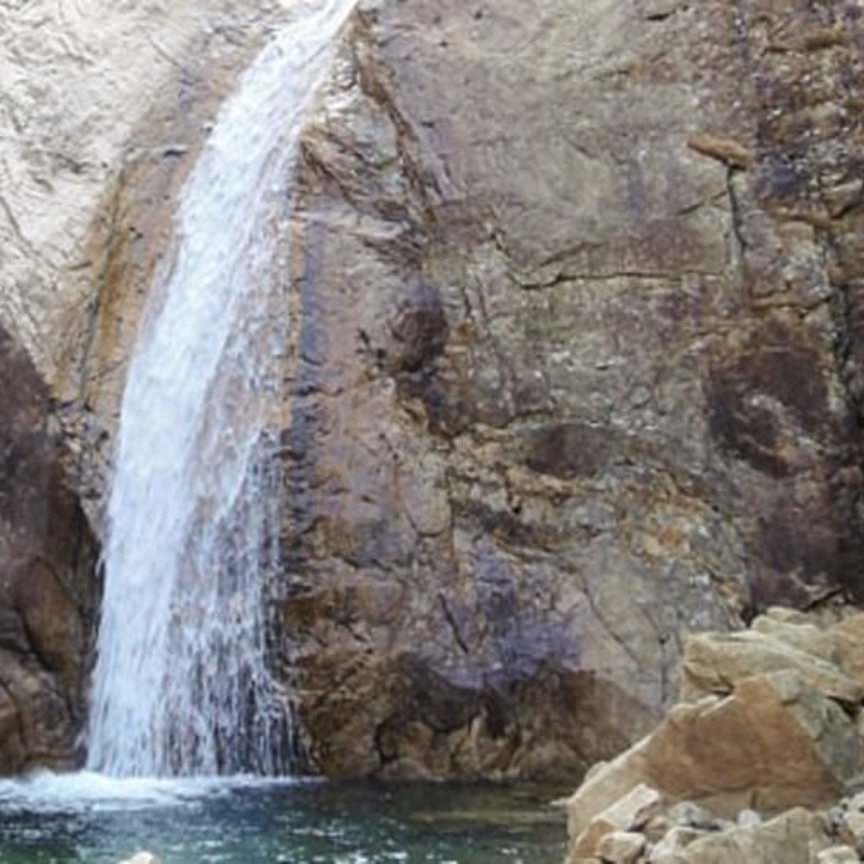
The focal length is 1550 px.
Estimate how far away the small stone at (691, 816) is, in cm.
812.5
